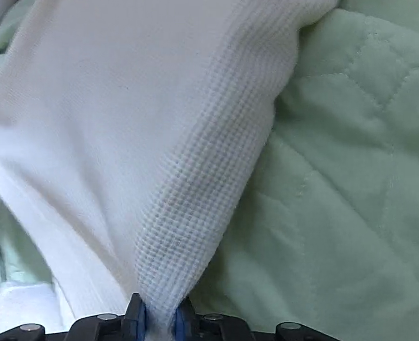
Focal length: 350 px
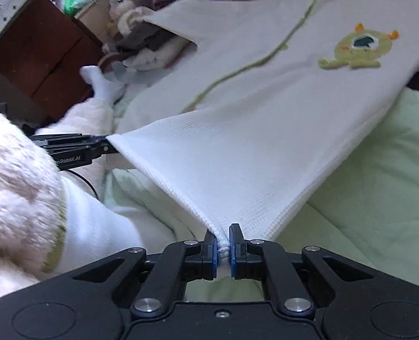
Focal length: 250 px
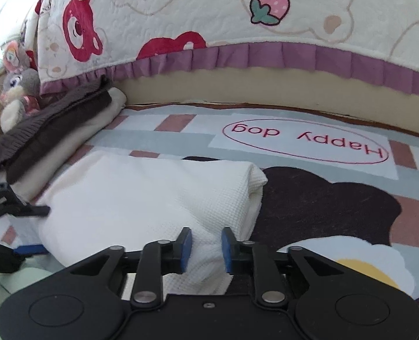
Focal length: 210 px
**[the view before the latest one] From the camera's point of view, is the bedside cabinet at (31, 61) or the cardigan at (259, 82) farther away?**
Between the bedside cabinet at (31, 61) and the cardigan at (259, 82), the one that lies farther from the camera is the bedside cabinet.

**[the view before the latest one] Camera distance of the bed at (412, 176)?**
The camera sees the bed at (412, 176) at a depth of 17.7 centimeters.

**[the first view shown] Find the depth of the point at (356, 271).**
The picture puts the point at (356, 271) at a depth of 12.5 centimeters.

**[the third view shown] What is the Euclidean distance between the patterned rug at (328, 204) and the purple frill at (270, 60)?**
The 3D distance between the patterned rug at (328, 204) and the purple frill at (270, 60) comes to 25.5 centimeters.

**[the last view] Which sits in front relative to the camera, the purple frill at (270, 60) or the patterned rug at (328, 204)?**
Looking at the purple frill at (270, 60) and the patterned rug at (328, 204), the camera sits closer to the patterned rug.

